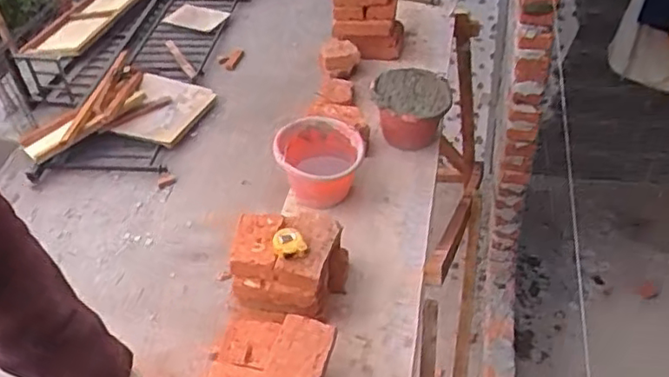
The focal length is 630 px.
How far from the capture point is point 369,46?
7.312 ft

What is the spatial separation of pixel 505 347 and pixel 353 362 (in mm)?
1186

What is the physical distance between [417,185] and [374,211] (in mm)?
149

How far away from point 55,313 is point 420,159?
1501mm

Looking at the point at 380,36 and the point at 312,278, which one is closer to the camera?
the point at 312,278

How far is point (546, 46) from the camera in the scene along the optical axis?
1922mm

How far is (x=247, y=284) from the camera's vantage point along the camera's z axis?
4.504 feet

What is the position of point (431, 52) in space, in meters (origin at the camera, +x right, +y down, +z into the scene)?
(0.393, -0.552, 2.563)

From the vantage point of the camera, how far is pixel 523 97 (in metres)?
2.072

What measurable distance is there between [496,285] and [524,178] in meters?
0.626

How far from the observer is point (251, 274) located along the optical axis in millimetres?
1349

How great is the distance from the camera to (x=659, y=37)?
210.6 cm

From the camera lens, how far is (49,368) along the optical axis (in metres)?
0.481

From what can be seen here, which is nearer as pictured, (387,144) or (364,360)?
(364,360)

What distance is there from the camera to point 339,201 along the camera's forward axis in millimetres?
1725

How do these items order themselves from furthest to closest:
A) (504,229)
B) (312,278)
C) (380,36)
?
1. (504,229)
2. (380,36)
3. (312,278)

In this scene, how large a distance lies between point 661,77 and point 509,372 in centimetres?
117.9

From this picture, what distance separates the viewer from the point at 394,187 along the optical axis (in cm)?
180.3

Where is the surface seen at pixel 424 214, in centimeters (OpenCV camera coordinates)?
(24.3, 6.9, 170.4)

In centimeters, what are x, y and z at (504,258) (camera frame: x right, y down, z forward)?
(70.3, 29.0, 261.4)

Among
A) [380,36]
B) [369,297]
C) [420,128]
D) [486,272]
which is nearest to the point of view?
[369,297]

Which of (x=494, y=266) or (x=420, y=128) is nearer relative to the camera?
(x=420, y=128)

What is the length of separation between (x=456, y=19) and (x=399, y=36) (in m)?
0.457
